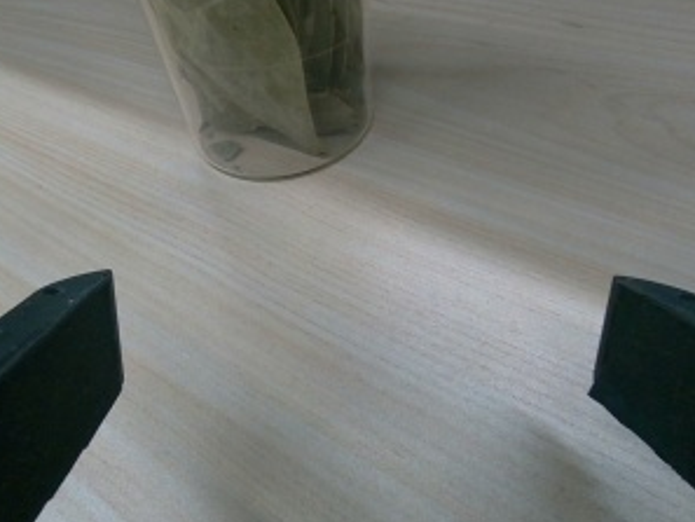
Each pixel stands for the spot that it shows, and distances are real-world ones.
A straight line from the point at (x=651, y=363) to the point at (x=237, y=406) would be 3 in long.
Along the camera's viewing axis, the point at (x=197, y=459) is 4 in out.
The point at (x=565, y=218) sits 6 in from the camera.
Between the point at (x=565, y=218) and the point at (x=525, y=155), the distance is 1 in.
Looking through the camera, the point at (x=303, y=310) is about 5 in away.
